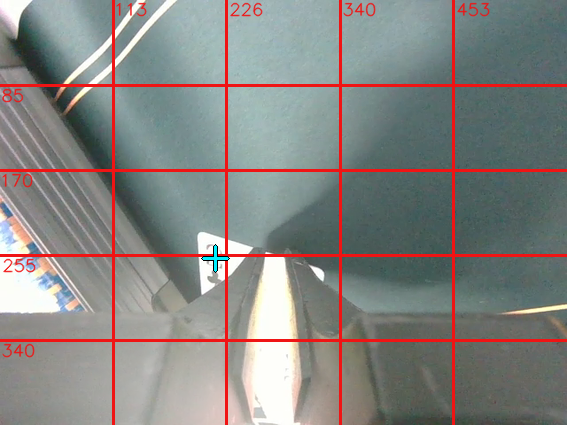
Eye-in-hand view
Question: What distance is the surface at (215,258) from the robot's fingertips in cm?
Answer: 3.5 cm

